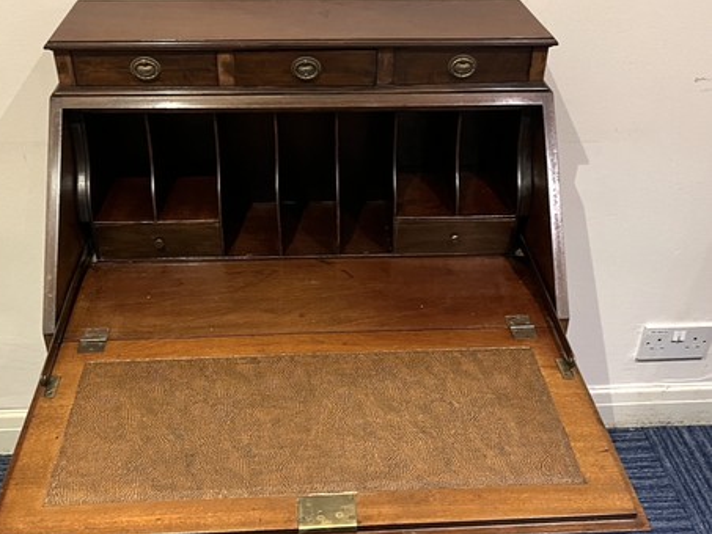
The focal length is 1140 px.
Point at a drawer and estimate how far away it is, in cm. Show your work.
Position in the image: (145, 69)
Opposite edges: (74, 68), (216, 69)
Size in the image = sqrt((216 - 74)^2 + (69 - 68)^2) = 142 px
True size ≈ 19.5 cm
Depth = focal length * true size / size in the image = 1140 * 19.5 / 142 = 156.5 cm
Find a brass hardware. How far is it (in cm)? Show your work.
Position in the image: (327, 514)
Opposite edges: (297, 515), (356, 511)
Size in the image = sqrt((356 - 297)^2 + (515 - 511)^2) = 59 px
True size ≈ 7.1 cm
Depth = focal length * true size / size in the image = 1140 * 7.1 / 59 = 137.2 cm
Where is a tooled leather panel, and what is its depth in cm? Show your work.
Position in the image: (310, 424)
Opposite edges: (65, 438), (560, 420)
Size in the image = sqrt((560 - 65)^2 + (438 - 420)^2) = 495 px
True size ≈ 64.8 cm
Depth = focal length * true size / size in the image = 1140 * 64.8 / 495 = 149.2 cm
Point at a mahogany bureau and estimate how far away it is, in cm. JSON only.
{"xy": [305, 288], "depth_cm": 170.7}
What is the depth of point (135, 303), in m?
1.67
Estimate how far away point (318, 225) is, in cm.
180.2
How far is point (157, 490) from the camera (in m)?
1.41
